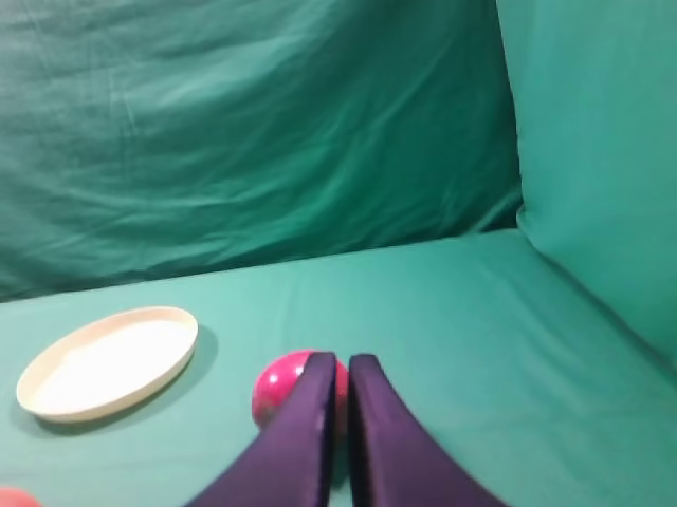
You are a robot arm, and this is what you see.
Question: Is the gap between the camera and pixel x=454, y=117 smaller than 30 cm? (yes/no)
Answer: no

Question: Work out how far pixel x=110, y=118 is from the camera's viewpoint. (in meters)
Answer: 0.62 m

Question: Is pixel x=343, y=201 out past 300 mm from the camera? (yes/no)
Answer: yes

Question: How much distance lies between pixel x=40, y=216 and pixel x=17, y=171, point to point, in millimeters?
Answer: 60 mm

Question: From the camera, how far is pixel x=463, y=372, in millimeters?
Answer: 409 mm

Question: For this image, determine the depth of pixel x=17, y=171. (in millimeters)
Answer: 651 mm

